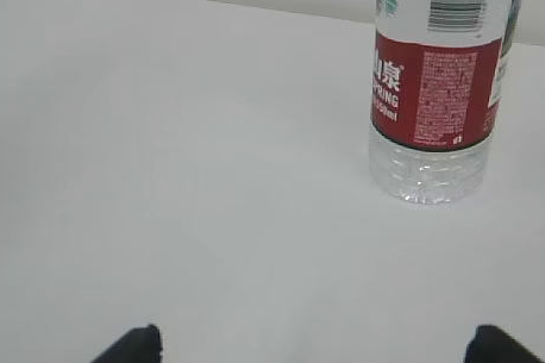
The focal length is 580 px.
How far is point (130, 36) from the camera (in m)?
0.46
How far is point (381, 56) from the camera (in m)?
0.27
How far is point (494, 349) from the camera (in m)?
0.10
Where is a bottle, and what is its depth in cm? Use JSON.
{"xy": [448, 14], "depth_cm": 23.9}
